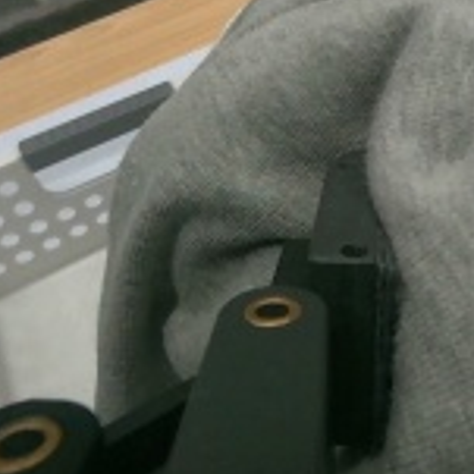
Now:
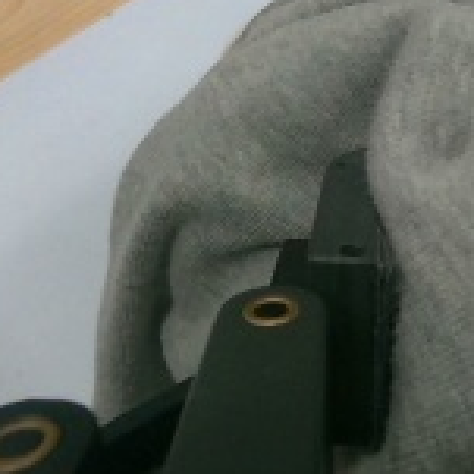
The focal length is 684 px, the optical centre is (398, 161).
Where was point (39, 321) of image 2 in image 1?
hidden
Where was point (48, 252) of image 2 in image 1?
hidden
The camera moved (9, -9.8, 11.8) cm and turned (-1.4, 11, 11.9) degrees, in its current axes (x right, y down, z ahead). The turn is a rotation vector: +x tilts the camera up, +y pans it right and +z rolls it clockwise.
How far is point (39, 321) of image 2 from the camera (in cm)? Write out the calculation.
In image 1: hidden, so can't triangulate
Depth ≈ 30.7 cm
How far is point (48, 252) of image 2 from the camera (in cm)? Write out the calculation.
In image 1: hidden, so can't triangulate
Depth ≈ 32.6 cm
